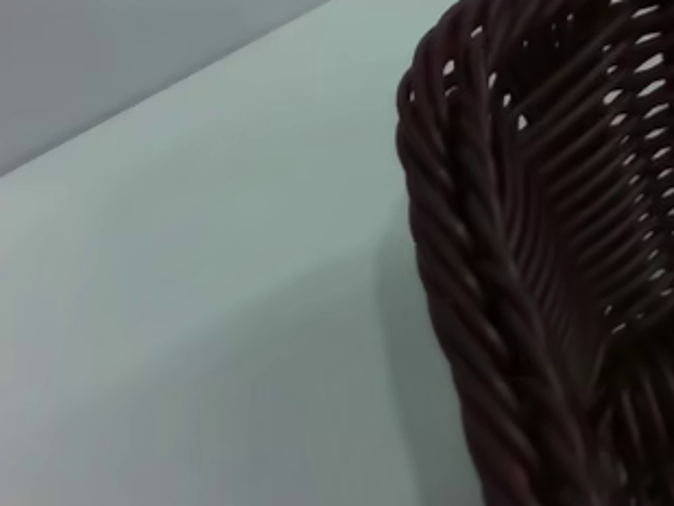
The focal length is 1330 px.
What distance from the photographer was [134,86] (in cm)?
42.3

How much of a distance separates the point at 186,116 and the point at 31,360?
0.094m

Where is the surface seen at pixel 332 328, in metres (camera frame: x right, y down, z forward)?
(-0.001, 0.021, 0.370)

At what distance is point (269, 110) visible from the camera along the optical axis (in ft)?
1.368

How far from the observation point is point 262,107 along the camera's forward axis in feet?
1.371

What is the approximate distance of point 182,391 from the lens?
0.368 meters

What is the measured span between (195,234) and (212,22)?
70mm

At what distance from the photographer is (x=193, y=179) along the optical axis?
1.342 ft

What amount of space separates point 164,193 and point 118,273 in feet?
0.100

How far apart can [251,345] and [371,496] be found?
0.191 ft

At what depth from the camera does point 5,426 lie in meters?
0.373

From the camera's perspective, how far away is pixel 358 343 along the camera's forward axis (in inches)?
14.40

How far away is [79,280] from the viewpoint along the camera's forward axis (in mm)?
397

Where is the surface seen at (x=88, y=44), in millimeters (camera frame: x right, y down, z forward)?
(-75, -63, 397)

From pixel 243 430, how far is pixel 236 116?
11.0 centimetres

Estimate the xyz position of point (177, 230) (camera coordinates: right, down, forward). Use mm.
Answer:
(-48, -7, 400)

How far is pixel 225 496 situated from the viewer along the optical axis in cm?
34.7
